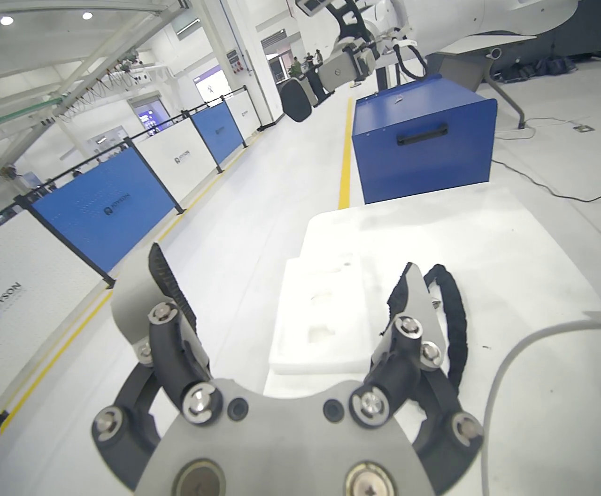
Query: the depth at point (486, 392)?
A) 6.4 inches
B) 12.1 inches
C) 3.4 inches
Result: B
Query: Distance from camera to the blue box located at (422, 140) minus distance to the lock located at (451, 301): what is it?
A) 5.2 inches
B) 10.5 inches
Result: B
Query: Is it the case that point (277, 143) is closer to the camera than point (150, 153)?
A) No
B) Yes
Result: A
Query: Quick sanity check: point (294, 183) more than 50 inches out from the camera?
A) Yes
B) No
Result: A
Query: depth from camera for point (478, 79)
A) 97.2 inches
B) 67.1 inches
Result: B
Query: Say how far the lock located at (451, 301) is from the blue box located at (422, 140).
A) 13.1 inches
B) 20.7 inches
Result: B
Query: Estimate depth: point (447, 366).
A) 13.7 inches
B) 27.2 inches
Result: A
